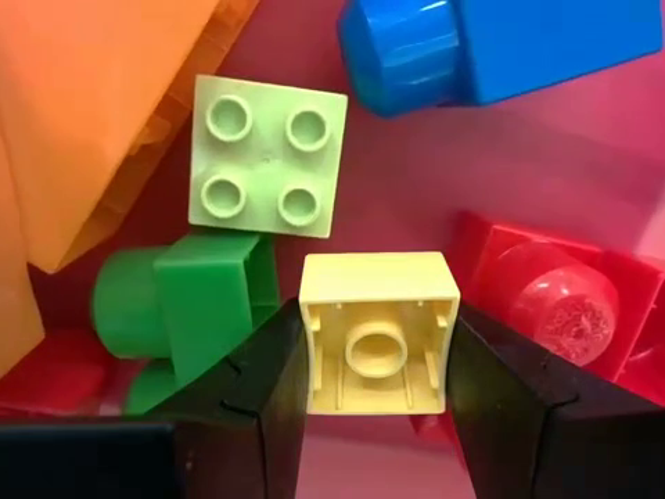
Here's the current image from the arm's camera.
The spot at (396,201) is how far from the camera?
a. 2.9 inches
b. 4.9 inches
b

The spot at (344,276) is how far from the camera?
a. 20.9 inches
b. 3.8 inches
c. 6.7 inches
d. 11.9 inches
b

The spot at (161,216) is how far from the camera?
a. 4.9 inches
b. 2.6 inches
a

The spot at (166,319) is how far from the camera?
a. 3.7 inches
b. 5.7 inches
a

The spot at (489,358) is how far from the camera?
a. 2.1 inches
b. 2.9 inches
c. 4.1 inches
b

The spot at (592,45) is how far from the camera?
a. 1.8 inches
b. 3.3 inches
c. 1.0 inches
b

